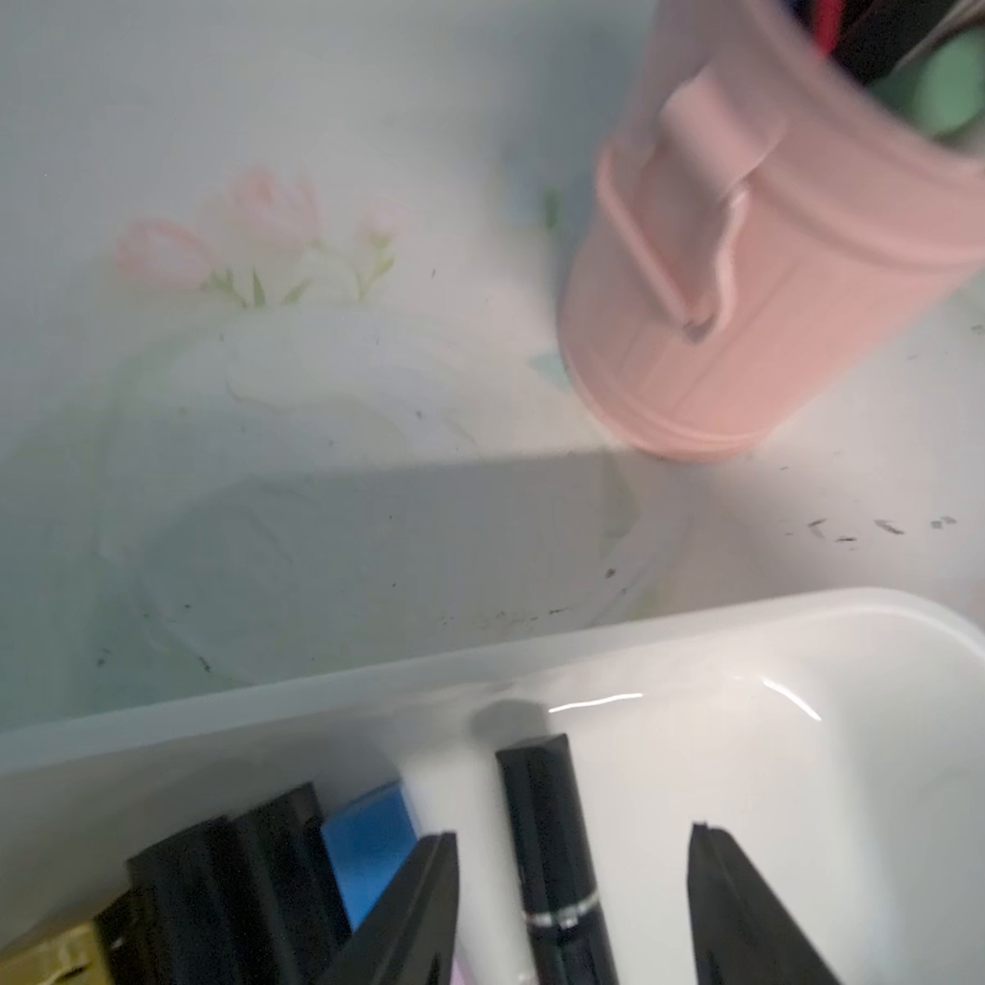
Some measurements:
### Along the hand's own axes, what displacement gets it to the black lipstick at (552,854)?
0.5 cm to the left, 5.0 cm down, 3.1 cm forward

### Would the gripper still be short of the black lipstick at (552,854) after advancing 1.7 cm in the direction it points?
yes

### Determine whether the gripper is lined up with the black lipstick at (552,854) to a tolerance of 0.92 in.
no

